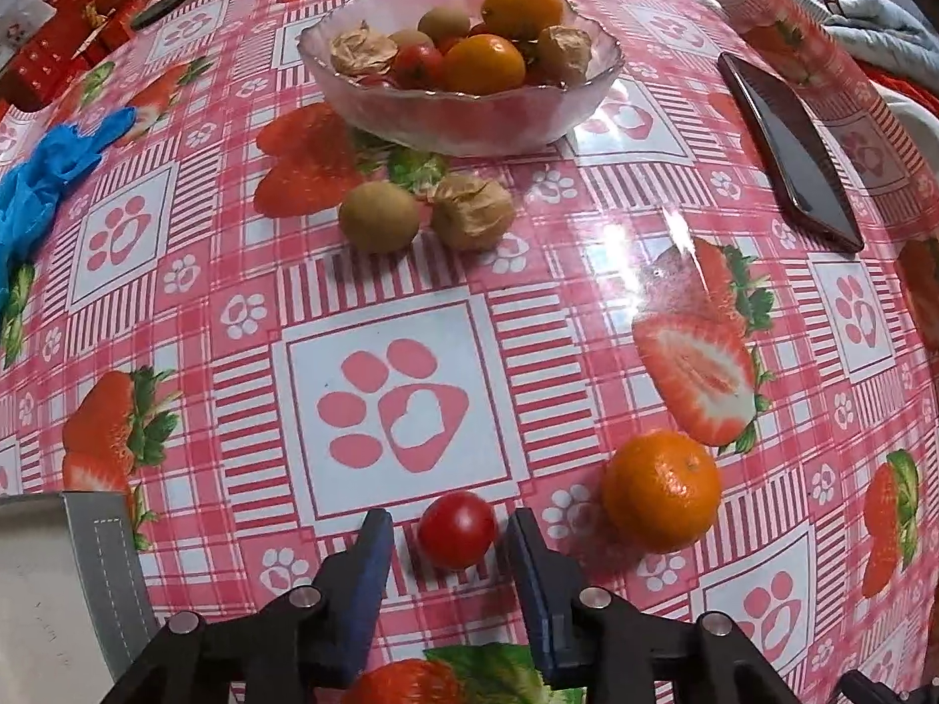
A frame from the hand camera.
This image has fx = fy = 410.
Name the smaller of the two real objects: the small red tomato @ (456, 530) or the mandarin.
the small red tomato

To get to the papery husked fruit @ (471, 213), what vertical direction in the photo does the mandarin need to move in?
up

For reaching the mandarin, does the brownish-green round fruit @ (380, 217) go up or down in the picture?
down

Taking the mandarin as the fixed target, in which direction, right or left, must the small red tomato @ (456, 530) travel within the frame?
right

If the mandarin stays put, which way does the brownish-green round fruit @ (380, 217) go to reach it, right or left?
right

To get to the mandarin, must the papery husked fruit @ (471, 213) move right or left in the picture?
right

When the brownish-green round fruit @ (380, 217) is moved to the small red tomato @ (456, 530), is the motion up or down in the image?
down

